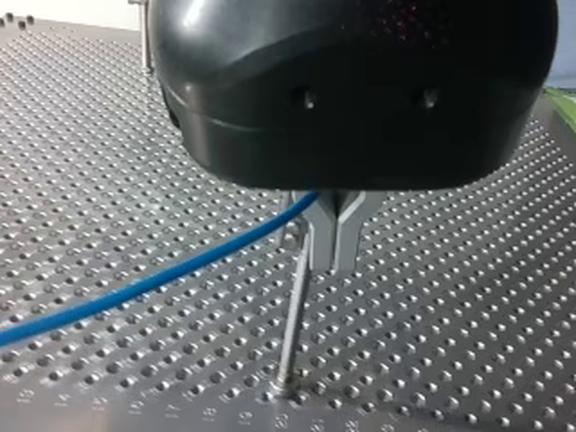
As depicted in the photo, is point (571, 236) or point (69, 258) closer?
point (69, 258)

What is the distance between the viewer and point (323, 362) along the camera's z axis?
342 mm

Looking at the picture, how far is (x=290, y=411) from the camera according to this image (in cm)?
30.6

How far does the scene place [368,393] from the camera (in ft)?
1.061

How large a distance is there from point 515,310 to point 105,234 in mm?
315

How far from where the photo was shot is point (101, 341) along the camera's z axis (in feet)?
1.093

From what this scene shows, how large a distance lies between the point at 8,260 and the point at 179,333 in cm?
13.9

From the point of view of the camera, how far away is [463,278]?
42.7 centimetres

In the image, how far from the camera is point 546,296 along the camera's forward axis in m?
0.420

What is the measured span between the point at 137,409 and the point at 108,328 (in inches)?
2.63

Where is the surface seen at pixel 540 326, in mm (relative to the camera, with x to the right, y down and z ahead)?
(181, 79, 390)

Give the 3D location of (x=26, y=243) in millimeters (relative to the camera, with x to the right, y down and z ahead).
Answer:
(-191, 20, 402)

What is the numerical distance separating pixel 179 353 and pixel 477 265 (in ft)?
0.822

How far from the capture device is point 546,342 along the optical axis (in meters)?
0.380

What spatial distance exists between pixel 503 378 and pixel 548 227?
8.29 inches

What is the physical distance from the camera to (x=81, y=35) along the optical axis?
31.48 inches

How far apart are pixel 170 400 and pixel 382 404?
12.2cm

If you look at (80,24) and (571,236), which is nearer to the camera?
(571,236)

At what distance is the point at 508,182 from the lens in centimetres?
57.1

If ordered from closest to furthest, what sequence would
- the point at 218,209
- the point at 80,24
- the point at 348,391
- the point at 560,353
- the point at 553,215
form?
the point at 348,391
the point at 560,353
the point at 218,209
the point at 553,215
the point at 80,24

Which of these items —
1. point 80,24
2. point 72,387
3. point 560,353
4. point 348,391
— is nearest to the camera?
point 72,387

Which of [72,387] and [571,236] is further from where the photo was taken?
[571,236]

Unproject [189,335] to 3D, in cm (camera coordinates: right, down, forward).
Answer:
(-6.2, 7.6, 34.5)
